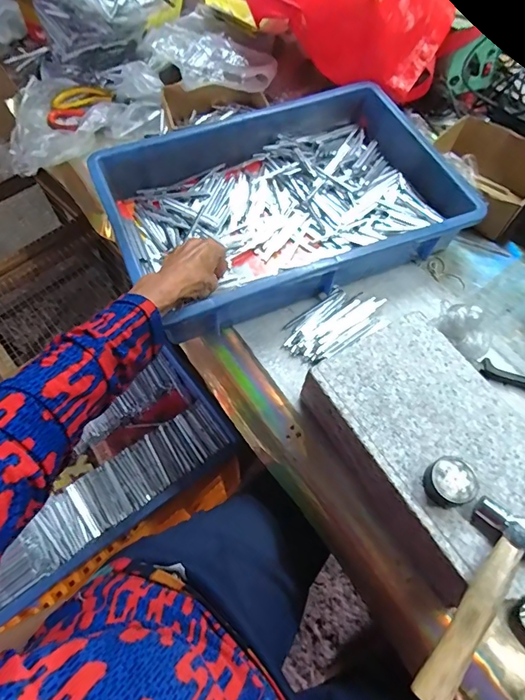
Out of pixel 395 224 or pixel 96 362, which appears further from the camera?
pixel 395 224

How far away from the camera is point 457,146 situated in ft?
2.271

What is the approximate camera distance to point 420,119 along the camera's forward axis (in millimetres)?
737

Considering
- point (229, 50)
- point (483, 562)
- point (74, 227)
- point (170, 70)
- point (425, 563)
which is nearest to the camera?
point (483, 562)

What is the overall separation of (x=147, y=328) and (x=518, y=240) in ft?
1.833

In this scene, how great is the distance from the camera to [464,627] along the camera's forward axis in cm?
31.0

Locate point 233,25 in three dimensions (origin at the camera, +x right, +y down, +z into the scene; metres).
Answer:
(-0.046, -0.520, 0.694)

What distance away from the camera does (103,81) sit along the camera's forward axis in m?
0.804

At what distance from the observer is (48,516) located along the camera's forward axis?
644 mm

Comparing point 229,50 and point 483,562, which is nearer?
point 483,562

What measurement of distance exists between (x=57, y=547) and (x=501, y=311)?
693 millimetres

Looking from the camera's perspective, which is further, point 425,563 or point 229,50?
point 229,50

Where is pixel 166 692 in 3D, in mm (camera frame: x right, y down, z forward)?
(-57, 201, 255)

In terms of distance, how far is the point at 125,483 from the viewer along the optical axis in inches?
26.19

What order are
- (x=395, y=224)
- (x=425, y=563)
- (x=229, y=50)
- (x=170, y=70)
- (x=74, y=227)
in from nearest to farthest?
(x=425, y=563) → (x=395, y=224) → (x=229, y=50) → (x=170, y=70) → (x=74, y=227)

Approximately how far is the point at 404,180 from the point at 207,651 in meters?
0.616

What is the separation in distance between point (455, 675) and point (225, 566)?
8.71 inches

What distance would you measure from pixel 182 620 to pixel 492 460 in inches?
12.22

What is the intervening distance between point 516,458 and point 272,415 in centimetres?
24.2

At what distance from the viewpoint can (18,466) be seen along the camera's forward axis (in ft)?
0.897

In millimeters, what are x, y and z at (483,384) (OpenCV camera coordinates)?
(215, 34, 420)

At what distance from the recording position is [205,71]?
0.657m

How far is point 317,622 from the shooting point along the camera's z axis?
857 mm
